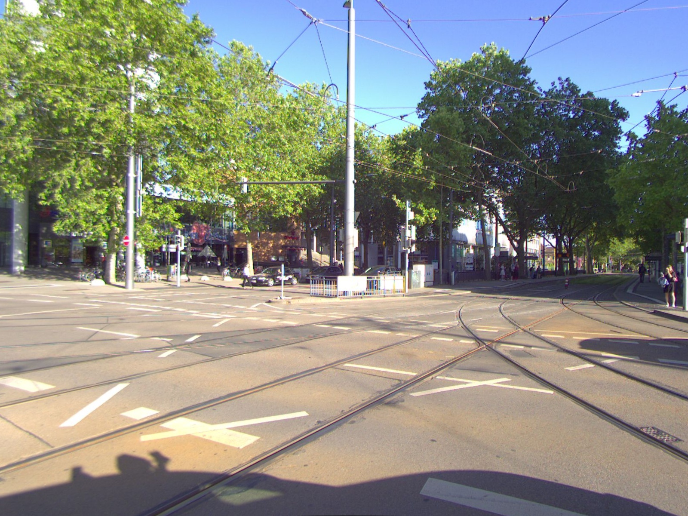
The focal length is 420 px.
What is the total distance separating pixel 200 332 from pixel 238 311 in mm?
4344

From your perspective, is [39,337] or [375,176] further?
[375,176]

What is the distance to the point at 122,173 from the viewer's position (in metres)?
28.8

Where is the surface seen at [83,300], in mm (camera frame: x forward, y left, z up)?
(18427, 11228, -1758)

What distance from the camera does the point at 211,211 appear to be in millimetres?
41375

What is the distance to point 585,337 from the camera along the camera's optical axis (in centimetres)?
940

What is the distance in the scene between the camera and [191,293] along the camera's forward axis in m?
23.3

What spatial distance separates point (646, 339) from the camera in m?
9.24

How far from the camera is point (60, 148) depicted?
1003 inches

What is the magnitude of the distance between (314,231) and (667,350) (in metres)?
39.7

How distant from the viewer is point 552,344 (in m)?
8.69

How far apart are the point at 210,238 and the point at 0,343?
61.3 metres

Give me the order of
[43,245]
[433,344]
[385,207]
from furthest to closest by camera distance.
[385,207]
[43,245]
[433,344]

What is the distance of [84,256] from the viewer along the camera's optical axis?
5822 cm

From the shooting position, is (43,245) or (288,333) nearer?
(288,333)

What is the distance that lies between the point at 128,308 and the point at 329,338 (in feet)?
29.4

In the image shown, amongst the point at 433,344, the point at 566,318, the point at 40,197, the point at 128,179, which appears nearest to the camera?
the point at 433,344

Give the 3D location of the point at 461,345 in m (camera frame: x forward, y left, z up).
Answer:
(8.46, -2.37, -1.70)

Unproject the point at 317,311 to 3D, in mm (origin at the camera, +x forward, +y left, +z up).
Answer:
(14350, 911, -1750)

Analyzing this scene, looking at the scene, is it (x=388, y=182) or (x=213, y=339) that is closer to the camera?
(x=213, y=339)

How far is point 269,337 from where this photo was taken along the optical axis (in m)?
9.20

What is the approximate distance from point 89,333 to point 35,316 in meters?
4.29

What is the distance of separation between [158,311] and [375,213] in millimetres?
41993
